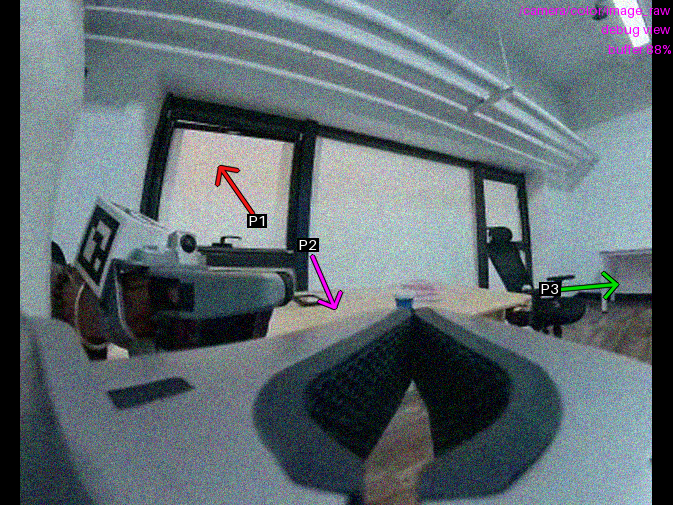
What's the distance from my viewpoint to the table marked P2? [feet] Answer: approximately 3.5ft
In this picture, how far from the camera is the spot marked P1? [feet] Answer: approximately 5.0ft
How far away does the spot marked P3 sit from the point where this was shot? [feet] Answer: approximately 6.9ft
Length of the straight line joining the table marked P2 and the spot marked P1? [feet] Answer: approximately 3.6ft
